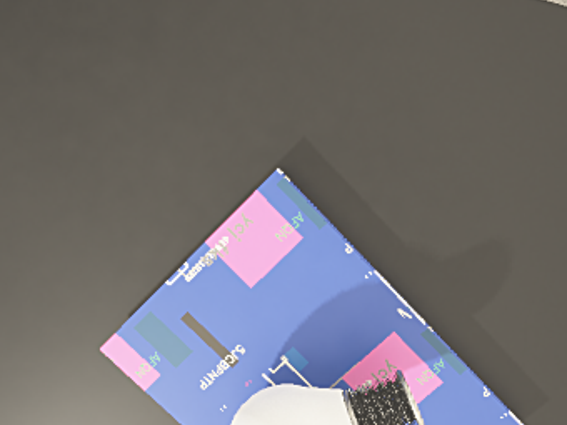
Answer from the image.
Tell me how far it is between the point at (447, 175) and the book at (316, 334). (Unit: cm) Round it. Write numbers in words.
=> Nine centimetres
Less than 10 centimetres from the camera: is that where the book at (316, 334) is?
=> No
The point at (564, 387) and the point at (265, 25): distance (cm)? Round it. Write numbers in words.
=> Twenty-two centimetres
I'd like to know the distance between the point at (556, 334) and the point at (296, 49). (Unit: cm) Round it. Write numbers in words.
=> Eighteen centimetres
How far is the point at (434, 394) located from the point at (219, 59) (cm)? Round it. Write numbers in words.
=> Eighteen centimetres
